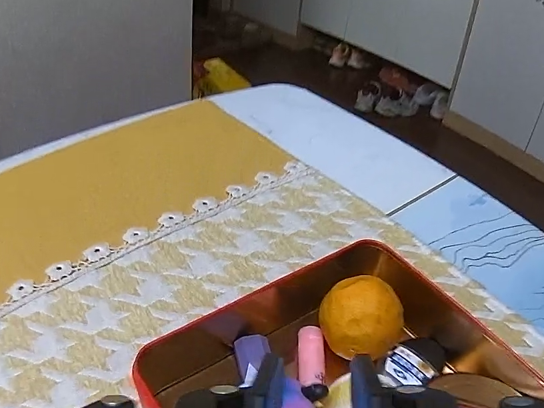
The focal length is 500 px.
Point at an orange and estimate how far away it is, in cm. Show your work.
Location: (361, 315)
Endpoints: (319, 317), (403, 317)
Size in pixels = 403 − 319 = 84 px
Physical size ≈ 5.2 cm
Distance = focal length × physical size / size in pixels = 500 × 5.2 / 84 = 31.0 cm
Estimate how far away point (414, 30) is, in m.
2.10
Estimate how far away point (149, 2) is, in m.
1.12
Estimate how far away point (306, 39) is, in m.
2.67
